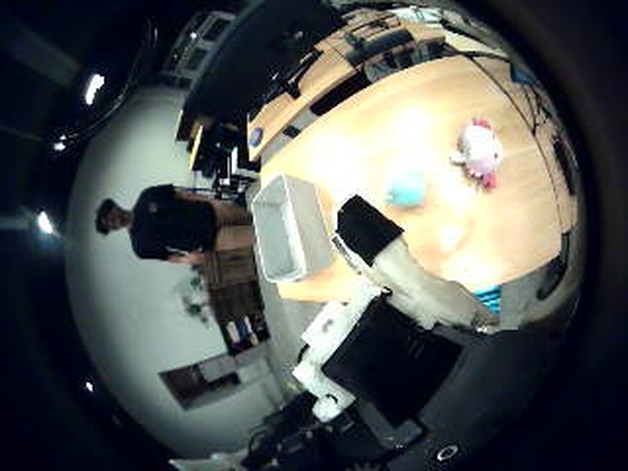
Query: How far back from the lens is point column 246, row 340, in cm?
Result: 200.5 centimetres
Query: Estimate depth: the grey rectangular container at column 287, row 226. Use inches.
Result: 26.9 inches
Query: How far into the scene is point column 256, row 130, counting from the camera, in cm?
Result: 72.3 centimetres
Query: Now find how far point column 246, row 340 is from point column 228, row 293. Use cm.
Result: 90.0 centimetres
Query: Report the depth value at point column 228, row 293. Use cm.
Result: 200.2 centimetres
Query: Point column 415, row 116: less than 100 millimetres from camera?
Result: no
